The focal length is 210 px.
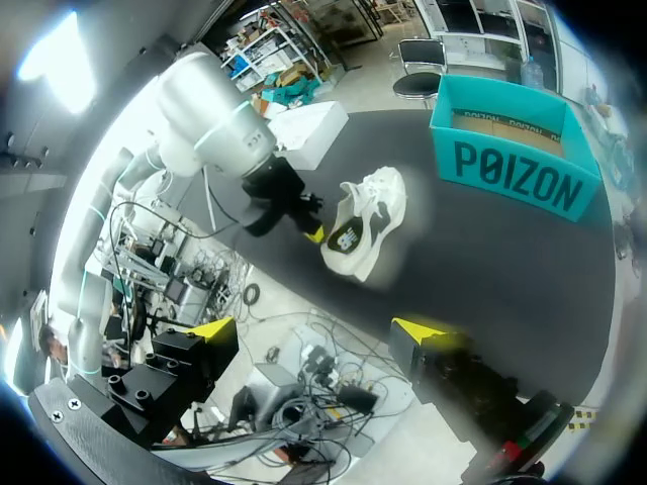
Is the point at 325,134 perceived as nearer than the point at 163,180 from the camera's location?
Yes

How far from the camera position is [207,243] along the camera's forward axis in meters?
2.498

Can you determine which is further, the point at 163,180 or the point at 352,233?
the point at 163,180

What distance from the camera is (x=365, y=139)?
0.636 metres

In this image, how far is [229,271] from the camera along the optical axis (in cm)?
199.7

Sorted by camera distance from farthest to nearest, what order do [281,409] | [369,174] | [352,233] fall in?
1. [281,409]
2. [369,174]
3. [352,233]

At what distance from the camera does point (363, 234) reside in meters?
0.403

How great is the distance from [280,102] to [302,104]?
1.256ft

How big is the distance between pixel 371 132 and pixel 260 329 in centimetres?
149.7

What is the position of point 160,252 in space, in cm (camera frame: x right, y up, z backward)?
(-246.0, -11.4, -271.3)

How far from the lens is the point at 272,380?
3.075 feet

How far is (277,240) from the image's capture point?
25.58 inches

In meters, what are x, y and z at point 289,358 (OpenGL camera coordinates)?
(-0.167, -0.705, -1.190)

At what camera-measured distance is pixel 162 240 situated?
2.774 meters

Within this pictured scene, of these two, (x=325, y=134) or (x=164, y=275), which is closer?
(x=325, y=134)

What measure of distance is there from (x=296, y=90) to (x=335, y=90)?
627mm

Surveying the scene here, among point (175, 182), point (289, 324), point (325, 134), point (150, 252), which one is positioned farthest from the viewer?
point (150, 252)

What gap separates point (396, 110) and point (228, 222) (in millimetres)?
813

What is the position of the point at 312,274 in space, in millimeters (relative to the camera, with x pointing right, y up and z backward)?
(-9, -73, -530)

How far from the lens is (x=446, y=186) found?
0.428 m

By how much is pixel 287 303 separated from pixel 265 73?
4.043 m

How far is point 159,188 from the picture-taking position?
3113 millimetres

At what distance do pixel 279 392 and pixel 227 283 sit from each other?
1297 mm
